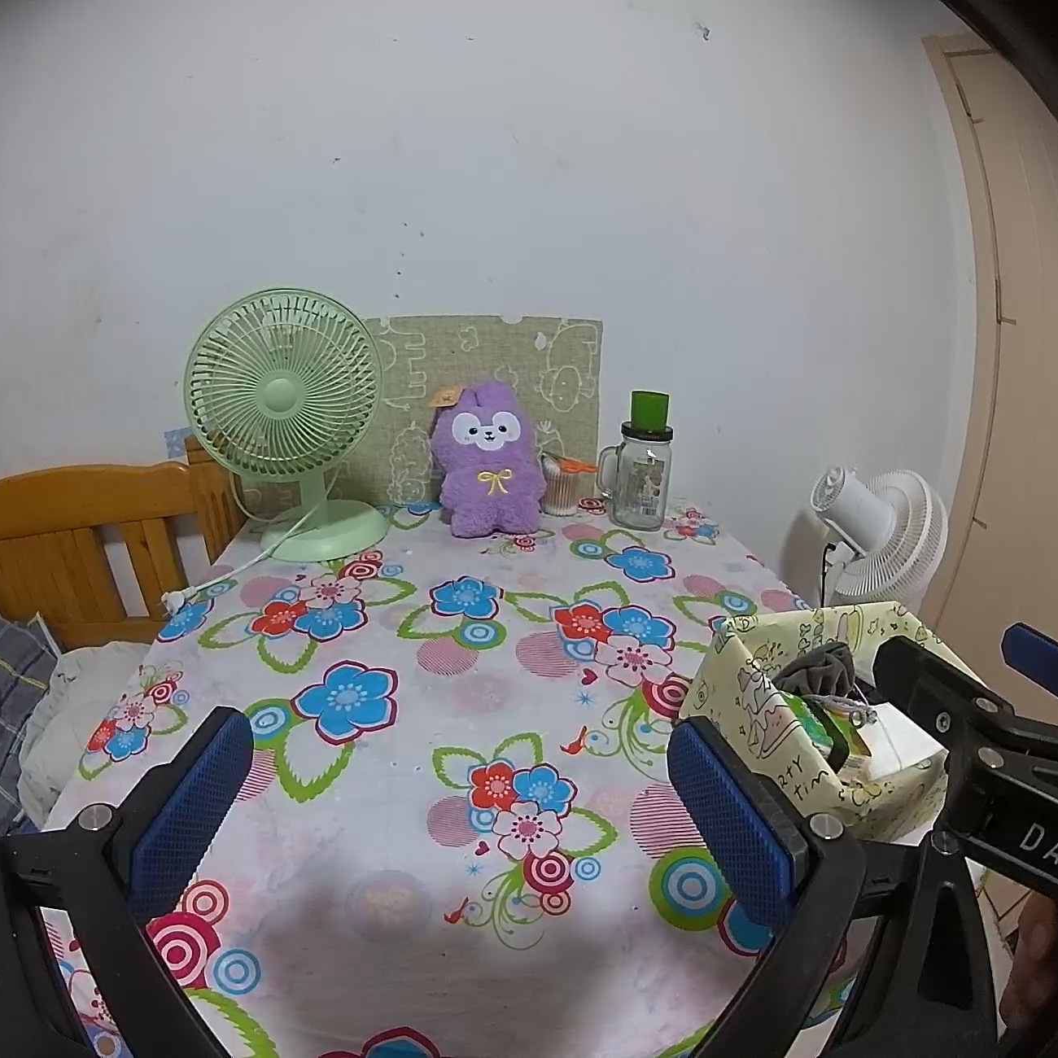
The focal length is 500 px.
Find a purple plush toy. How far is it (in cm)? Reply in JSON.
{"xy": [494, 487], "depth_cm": 63.6}
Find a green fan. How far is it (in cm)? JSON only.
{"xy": [281, 376], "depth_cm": 46.4}
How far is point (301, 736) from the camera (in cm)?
34.4
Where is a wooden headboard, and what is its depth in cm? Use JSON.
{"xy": [33, 538], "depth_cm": 69.5}
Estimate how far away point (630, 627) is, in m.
0.461
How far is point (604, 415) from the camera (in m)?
0.742
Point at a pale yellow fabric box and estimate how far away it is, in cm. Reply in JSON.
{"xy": [734, 692], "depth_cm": 26.1}
